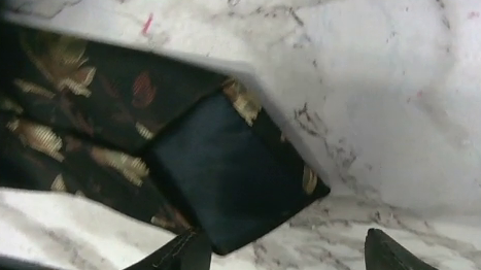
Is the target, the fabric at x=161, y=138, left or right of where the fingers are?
My answer: left.

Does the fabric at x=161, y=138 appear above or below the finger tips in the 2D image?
The fabric at x=161, y=138 appears above the finger tips in the 2D image.

